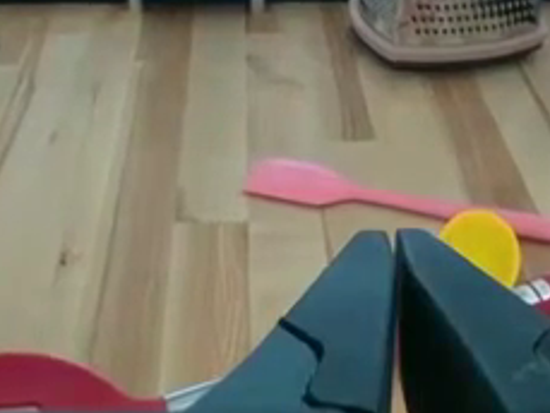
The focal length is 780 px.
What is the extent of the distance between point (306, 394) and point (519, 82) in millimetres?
577

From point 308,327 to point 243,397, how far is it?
0.045ft

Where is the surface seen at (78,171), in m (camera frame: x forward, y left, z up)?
(0.508, 0.125, 0.023)

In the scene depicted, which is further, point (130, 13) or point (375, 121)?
point (130, 13)

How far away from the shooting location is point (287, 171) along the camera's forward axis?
50.4cm

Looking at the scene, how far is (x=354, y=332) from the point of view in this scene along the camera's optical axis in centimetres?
7.4

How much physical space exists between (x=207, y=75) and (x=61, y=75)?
111 mm

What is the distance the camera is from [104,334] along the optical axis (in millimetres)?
405

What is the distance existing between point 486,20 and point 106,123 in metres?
0.304

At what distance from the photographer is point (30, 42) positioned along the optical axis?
0.640m

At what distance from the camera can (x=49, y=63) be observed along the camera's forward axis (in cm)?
61.6

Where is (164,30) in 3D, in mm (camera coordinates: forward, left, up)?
(661, 93, 151)

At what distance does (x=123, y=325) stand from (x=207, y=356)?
4.9cm

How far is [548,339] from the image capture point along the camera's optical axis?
0.236 ft

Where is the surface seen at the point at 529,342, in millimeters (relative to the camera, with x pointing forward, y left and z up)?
(71, -23, -12)

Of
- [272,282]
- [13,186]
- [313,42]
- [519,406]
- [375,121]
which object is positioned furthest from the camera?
[313,42]

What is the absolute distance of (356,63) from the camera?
2.017 ft

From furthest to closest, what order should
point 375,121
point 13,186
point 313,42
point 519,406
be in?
point 313,42 > point 375,121 > point 13,186 > point 519,406

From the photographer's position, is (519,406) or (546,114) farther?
(546,114)

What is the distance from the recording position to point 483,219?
1.370 ft

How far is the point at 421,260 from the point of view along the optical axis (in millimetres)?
92

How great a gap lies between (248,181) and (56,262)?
0.126 metres

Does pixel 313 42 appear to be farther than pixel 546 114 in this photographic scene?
Yes
